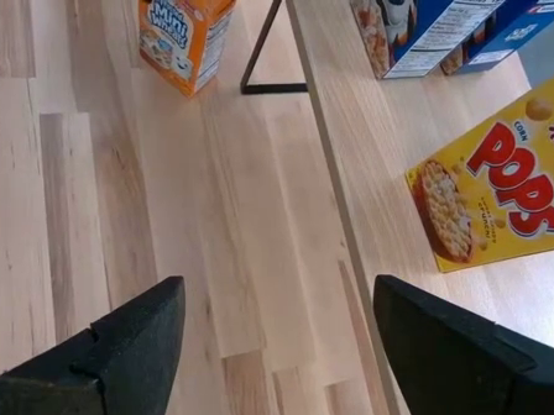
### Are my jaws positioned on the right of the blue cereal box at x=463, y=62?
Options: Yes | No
No

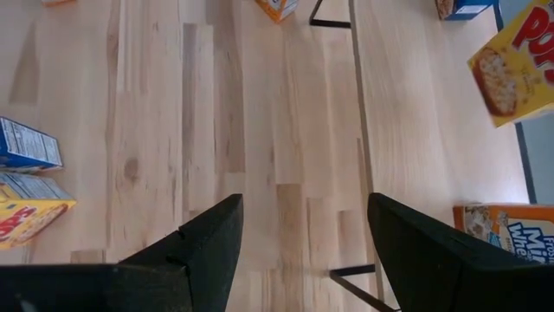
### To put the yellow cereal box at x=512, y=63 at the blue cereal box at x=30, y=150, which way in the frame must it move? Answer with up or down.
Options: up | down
down

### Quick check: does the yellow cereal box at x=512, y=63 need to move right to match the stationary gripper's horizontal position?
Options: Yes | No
No

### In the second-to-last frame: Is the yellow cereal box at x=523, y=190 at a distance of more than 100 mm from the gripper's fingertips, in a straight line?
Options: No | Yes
Yes

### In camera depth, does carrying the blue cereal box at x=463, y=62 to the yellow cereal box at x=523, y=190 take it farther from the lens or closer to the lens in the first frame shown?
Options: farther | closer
closer

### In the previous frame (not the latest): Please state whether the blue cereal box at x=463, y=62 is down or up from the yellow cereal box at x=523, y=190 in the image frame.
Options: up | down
up

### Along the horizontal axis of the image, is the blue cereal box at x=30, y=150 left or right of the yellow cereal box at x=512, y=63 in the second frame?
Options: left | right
left

